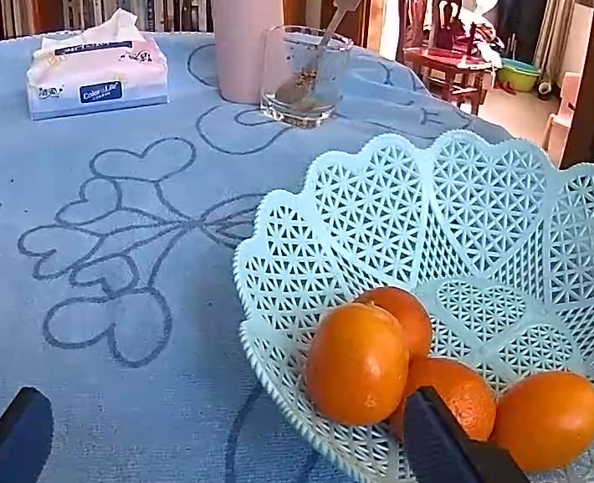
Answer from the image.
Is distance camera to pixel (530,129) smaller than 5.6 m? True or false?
True.
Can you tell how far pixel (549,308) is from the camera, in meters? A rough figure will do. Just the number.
0.24
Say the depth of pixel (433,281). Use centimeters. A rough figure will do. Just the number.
26
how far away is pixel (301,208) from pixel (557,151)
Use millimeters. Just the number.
2870
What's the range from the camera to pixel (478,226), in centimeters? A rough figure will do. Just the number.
27
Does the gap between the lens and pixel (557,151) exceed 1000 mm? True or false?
True.
